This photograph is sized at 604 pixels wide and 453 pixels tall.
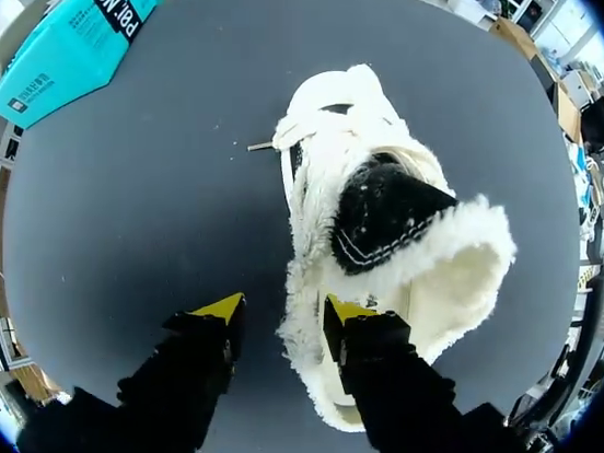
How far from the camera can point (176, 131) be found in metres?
0.178

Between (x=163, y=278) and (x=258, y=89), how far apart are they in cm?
18.9

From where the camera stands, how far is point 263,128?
0.180 m

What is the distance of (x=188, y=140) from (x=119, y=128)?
10.4 cm

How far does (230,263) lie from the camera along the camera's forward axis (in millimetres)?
168

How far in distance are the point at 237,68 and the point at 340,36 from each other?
124 mm

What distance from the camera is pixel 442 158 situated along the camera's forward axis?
18.2 centimetres

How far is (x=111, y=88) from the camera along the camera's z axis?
0.607ft

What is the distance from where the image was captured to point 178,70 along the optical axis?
7.35 inches

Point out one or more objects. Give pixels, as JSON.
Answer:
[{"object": "shoebox", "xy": [78, 38]}]

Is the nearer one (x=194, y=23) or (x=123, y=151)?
(x=123, y=151)

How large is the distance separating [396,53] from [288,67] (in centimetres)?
13.2

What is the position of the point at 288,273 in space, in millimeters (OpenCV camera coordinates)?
(-10, 34, 168)

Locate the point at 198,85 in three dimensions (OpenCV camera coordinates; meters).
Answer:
(-0.102, -0.141, 0.184)

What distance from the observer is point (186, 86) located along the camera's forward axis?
7.24 inches

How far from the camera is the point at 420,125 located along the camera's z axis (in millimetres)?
184

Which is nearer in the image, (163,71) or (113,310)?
(113,310)
